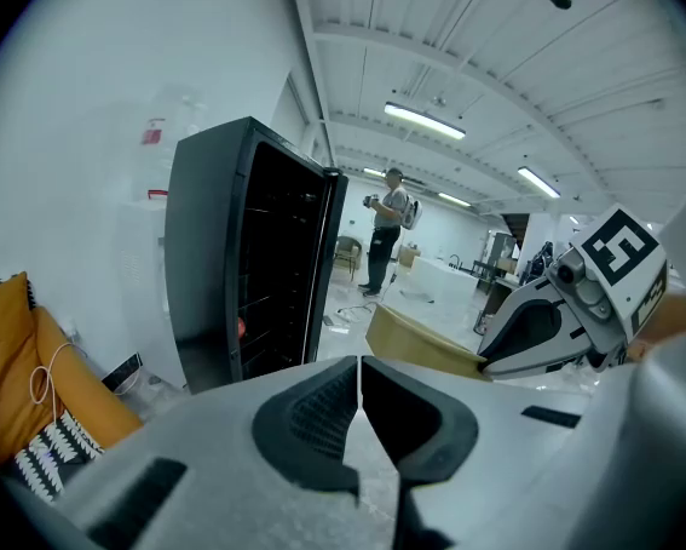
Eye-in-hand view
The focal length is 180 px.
Along the viewing direction, how far away is the spot at pixel <422, 337>? Use m.
=> 0.13 meters
Does the camera see the spot at pixel <365, 102> from a shorter distance than the spot at pixel <414, 185>?
=> yes
At what distance from the camera does the spot at pixel <361, 177> appear? Use m.
=> 5.26 meters
What's the as-the-crow-flies distance from the spot at pixel <414, 185> to the spot at pixel <365, 138>? Use m.
=> 2.51 meters
For this image, determine the depth of the spot at pixel <365, 138>. Use m.
=> 3.53 meters
camera to the spot at pixel <490, 204> distance pls
Use m.
=> 4.91 meters
Give me the depth of the spot at pixel <229, 376>. Use m.
=> 0.39 meters
